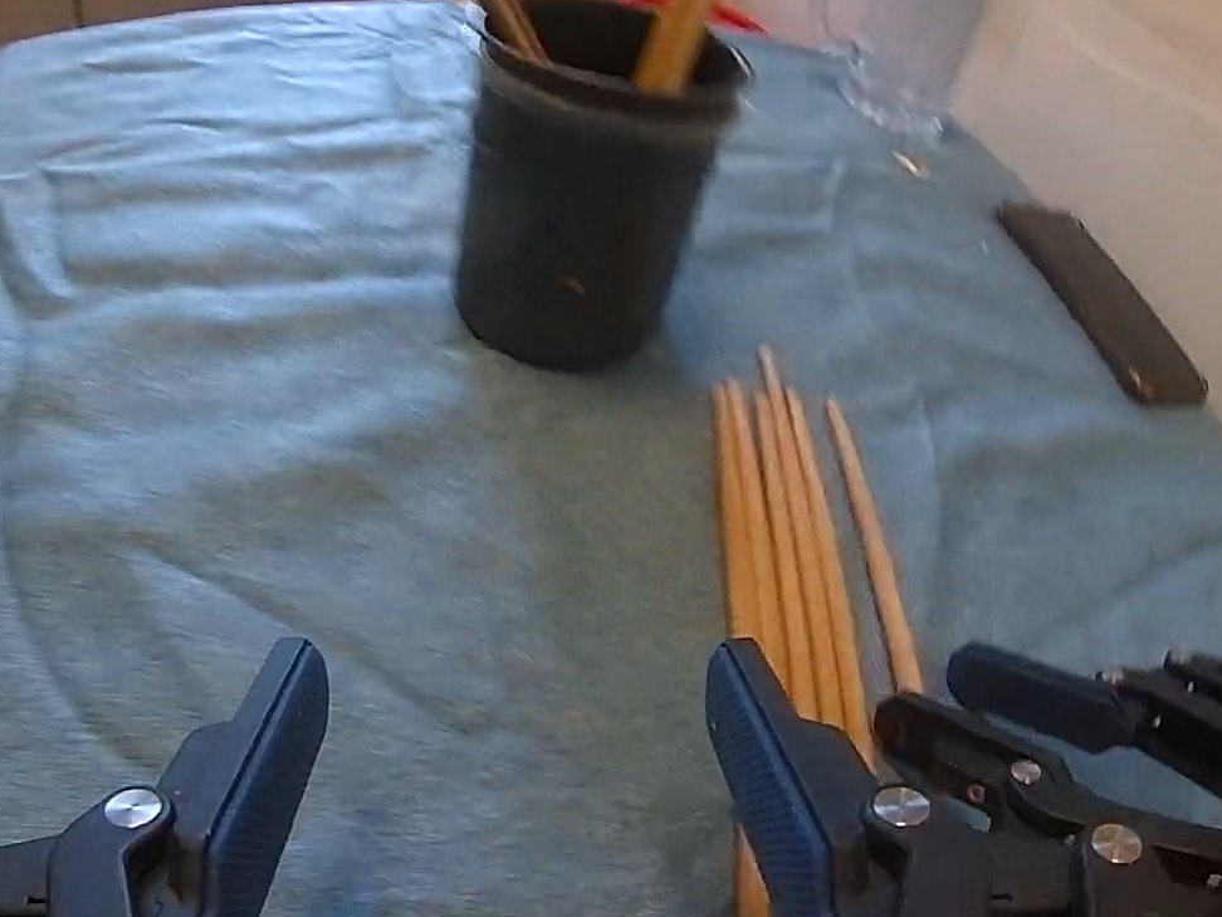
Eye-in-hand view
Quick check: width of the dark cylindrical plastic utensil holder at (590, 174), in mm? Approximately 68 mm.
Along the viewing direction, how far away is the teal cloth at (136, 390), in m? Somewhere near 0.222 m.
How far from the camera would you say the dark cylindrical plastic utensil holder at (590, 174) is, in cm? Approximately 19.5 cm.
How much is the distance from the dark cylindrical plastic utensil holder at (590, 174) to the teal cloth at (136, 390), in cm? roughly 15.2 cm
